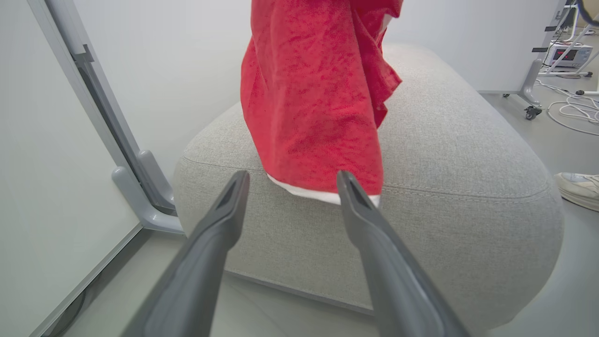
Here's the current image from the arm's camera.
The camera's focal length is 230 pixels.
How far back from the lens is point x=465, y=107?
0.356 metres or so.
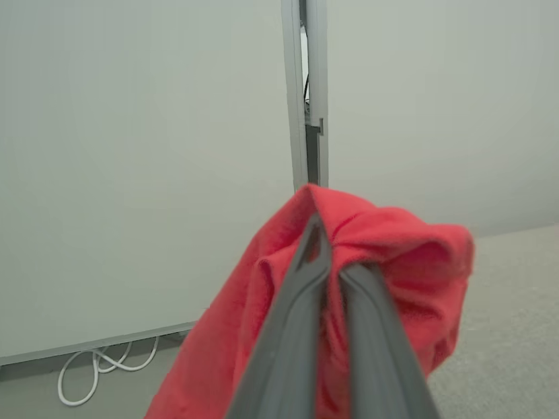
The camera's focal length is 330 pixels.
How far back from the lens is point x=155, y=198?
0.662 metres or so.
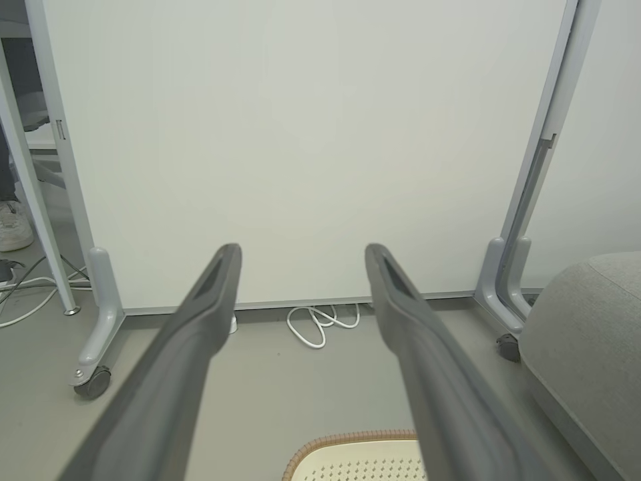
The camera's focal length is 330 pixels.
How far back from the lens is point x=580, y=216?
0.854 metres or so.
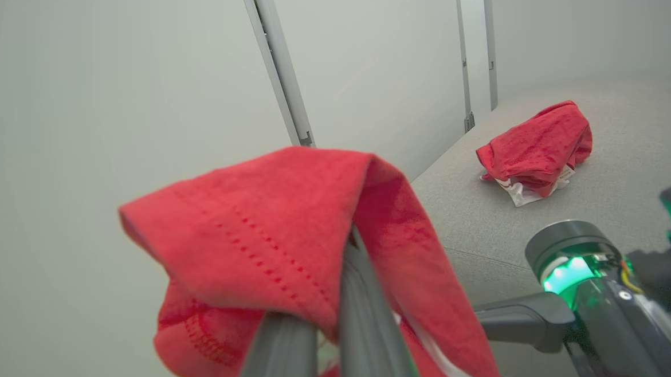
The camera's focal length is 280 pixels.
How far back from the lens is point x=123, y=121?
0.465 metres or so.
